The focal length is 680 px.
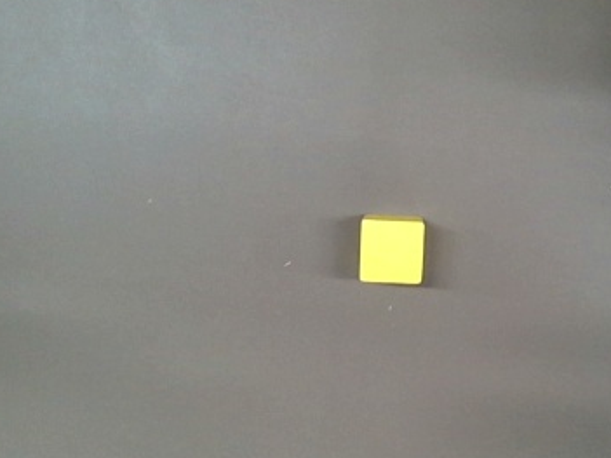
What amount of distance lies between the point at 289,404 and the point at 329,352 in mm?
61

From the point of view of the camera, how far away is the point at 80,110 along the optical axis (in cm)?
60.1

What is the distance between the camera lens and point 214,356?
0.61 metres

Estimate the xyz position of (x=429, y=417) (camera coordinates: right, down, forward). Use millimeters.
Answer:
(110, 168, 588)

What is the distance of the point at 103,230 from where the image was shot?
61.1 centimetres

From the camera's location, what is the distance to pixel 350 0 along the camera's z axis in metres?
0.56

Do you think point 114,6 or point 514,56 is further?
point 114,6

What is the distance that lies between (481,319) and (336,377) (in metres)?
0.14

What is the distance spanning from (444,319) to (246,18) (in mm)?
304

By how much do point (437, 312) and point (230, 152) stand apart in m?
0.23

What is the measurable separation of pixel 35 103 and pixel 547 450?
539 millimetres

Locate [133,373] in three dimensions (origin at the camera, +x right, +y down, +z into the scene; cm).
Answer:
(-15.3, 13.0, 62.2)

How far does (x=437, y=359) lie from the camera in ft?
1.91

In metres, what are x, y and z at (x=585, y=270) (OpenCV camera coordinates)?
(0.240, 0.036, 0.553)

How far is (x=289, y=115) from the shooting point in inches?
22.67

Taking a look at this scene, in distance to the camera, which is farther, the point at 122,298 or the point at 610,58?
the point at 122,298

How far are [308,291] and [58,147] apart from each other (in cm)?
24.8

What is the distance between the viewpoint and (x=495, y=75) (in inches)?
21.54

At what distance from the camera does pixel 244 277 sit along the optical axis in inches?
23.53

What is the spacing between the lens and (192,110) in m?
0.59

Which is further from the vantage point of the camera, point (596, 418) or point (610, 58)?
point (596, 418)
